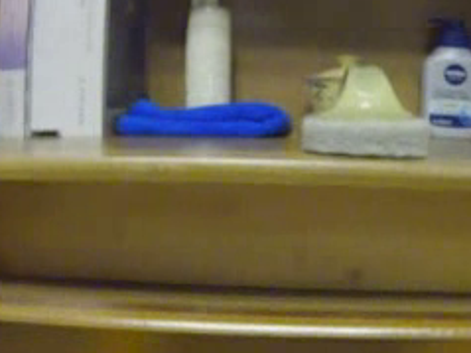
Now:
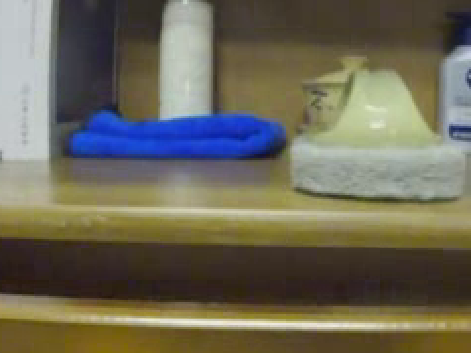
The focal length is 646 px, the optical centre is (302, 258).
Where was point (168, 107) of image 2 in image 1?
[194, 97]
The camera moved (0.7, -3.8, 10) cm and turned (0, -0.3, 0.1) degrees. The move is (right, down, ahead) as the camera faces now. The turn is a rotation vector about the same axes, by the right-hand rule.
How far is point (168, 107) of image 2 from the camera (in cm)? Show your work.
Match in image 1: (194, 97)
Lens distortion: too large to triangulate
Depth ≈ 50.7 cm
